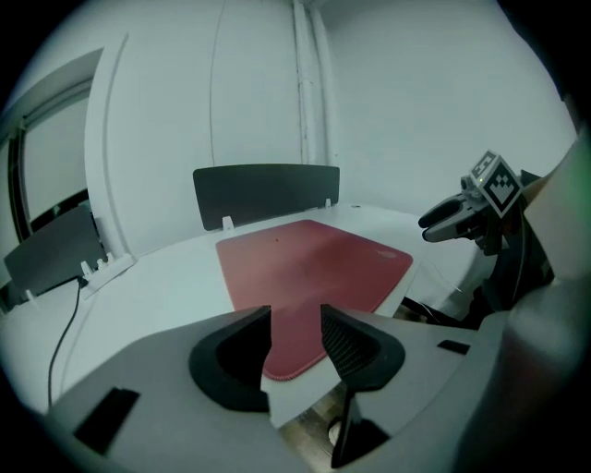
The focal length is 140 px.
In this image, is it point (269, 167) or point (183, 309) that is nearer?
point (183, 309)

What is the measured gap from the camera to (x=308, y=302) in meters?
0.203

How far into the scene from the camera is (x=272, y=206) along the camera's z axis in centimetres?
63.6

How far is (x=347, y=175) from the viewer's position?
0.926 meters

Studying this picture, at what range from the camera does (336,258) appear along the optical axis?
0.319m

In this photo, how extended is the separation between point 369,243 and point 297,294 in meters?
0.279

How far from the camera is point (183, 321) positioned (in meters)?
0.160

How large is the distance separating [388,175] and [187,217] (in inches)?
44.17

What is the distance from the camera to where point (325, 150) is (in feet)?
2.785

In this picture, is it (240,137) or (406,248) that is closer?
(406,248)

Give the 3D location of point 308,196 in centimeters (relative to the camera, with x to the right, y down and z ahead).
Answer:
(7.3, -23.1, 74.6)

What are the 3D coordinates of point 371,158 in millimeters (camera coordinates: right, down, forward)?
(501, -526, 778)

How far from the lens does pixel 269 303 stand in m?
0.204

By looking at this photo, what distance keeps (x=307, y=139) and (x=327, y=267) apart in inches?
29.22

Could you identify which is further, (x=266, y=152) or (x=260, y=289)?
(x=266, y=152)

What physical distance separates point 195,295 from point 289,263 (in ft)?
0.660

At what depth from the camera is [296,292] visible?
225mm
